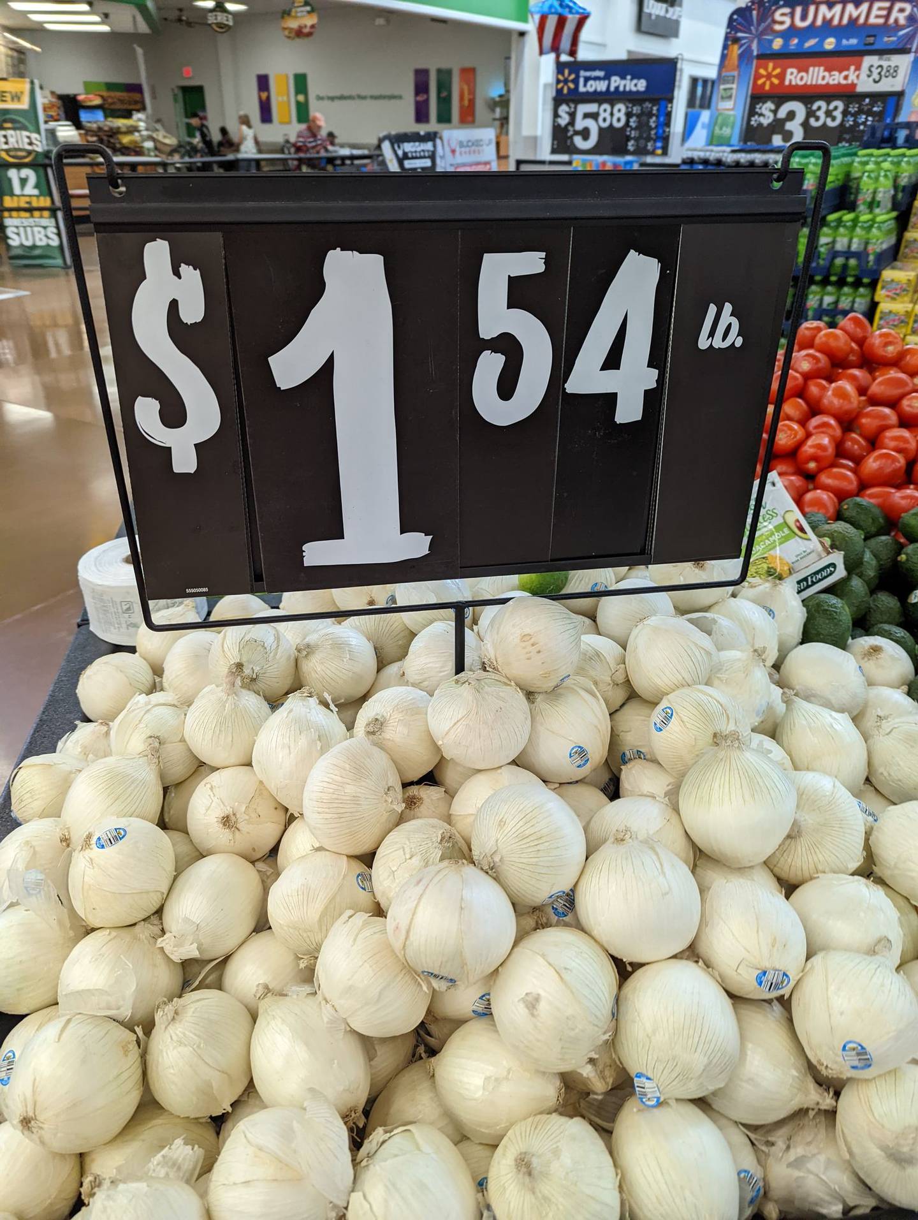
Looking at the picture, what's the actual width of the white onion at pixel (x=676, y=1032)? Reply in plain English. The white onion at pixel (x=676, y=1032) measures 86 millimeters across.
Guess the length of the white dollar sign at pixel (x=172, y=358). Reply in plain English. The length of the white dollar sign at pixel (x=172, y=358) is about 148 millimeters.
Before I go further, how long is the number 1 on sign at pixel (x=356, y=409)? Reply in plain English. Tip to tip, the number 1 on sign at pixel (x=356, y=409) measures about 205 millimeters.
